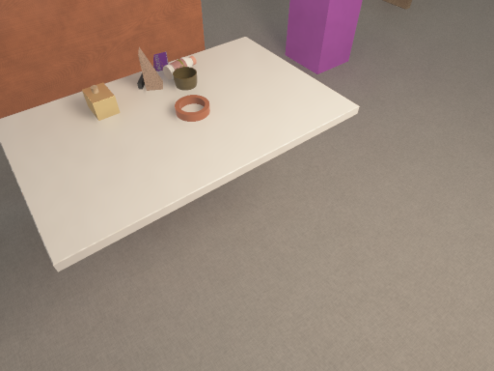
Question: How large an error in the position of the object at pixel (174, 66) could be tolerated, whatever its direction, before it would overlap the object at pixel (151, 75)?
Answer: 19 mm

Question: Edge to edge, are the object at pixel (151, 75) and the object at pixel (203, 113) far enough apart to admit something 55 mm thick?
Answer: Yep

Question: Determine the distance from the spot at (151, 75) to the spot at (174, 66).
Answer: 93 mm

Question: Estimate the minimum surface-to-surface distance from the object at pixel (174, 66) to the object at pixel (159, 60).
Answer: 29 mm

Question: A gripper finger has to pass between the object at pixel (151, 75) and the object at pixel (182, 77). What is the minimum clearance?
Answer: 40 mm

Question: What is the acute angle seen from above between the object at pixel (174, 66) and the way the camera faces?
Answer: 41 deg

